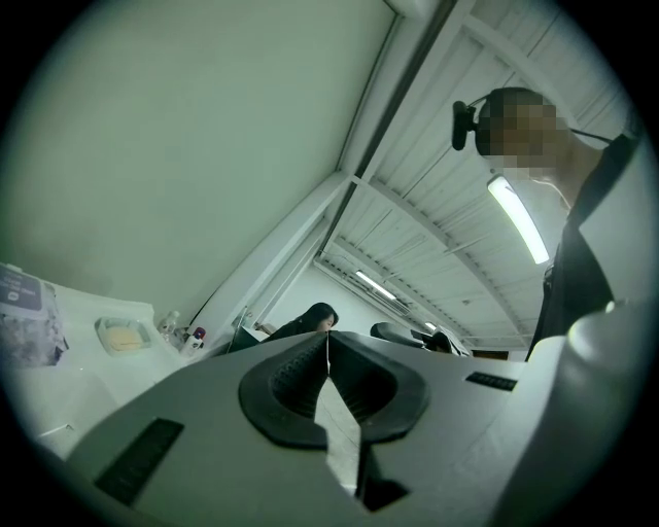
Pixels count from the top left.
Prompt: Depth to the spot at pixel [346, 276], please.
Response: I'd say 4348 mm.

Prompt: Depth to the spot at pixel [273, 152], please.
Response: I'd say 643 mm.

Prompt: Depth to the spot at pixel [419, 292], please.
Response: I'd say 3248 mm.

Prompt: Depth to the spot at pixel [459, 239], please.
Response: I'd say 1731 mm.

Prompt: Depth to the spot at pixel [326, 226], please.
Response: I'd say 2523 mm.

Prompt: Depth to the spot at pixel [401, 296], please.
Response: I'd say 3605 mm.

